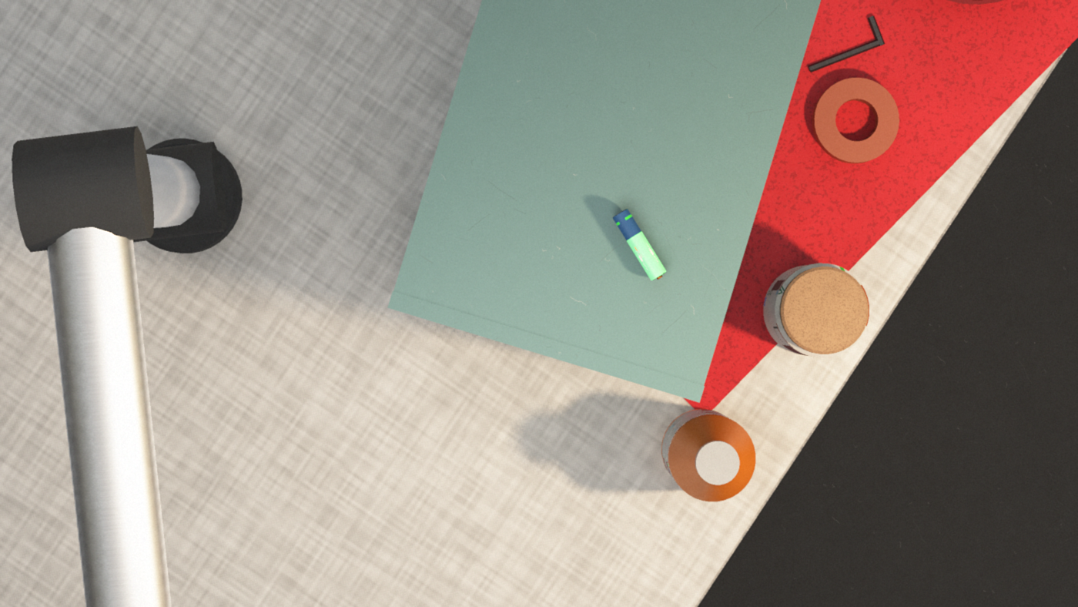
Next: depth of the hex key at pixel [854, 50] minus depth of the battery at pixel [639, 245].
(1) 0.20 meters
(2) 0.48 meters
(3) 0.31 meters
(2) 0.48 meters

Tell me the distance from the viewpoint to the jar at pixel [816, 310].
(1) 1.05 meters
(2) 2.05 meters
(2) 2.05 meters

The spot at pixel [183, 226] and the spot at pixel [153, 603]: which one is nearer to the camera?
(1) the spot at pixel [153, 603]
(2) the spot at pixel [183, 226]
(1) the spot at pixel [153, 603]

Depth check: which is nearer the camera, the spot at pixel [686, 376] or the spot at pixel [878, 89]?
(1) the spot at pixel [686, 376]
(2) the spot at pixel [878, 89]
(1) the spot at pixel [686, 376]

